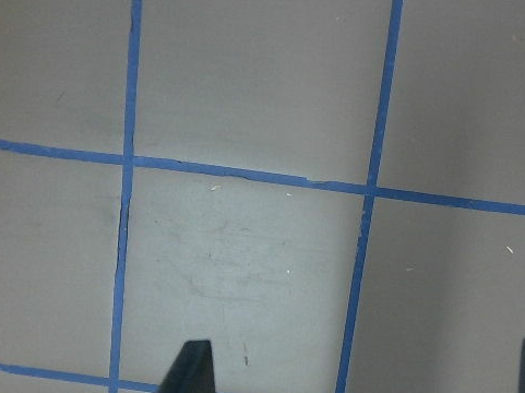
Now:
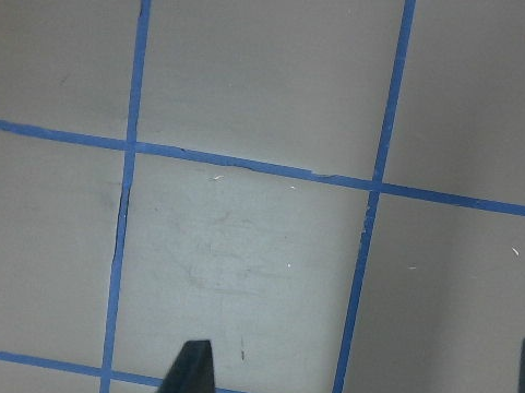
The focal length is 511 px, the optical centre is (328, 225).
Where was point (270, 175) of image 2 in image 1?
[266, 183]
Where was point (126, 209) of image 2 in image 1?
[126, 222]
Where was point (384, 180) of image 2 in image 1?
[378, 184]
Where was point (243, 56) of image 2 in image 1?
[235, 68]
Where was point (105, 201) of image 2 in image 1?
[105, 215]
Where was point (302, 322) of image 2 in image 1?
[304, 326]
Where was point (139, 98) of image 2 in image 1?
[134, 113]
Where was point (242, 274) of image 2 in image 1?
[243, 281]
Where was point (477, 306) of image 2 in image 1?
[474, 304]
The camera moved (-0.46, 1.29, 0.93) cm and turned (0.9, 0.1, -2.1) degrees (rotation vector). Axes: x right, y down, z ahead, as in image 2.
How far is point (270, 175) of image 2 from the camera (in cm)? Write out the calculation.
Match in image 1: (266, 183)
Lens distortion: small
Without the rotation = (266, 183) rotated by (-0.9, -0.1, 2.1) degrees = (267, 189)
Parallax in y = 189 − 175 = 14 px
Pixels from centre = 189 − 225 = -36 px
Depth = (focal length × move down − pixels from centre × move ahead) / parallax = (511 × 1.29 − (-36) × 0.93) / 14 = (659.19 − (-33.48)) / 14 = 692.67 / 14 = 49.5 cm
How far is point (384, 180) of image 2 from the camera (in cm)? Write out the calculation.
Match in image 1: (378, 184)
Lens distortion: small
Without the rotation = (378, 184) rotated by (-0.9, -0.1, 2.1) degrees = (378, 194)
Parallax in y = 194 − 180 = 14 px
Pixels from centre = 194 − 225 = -31 px
Depth = (focal length × move down − pixels from centre × move ahead) / parallax = (511 × 1.29 − (-31) × 0.93) / 14 = (659.19 − (-28.83)) / 14 = 688.02 / 14 = 49.1 cm
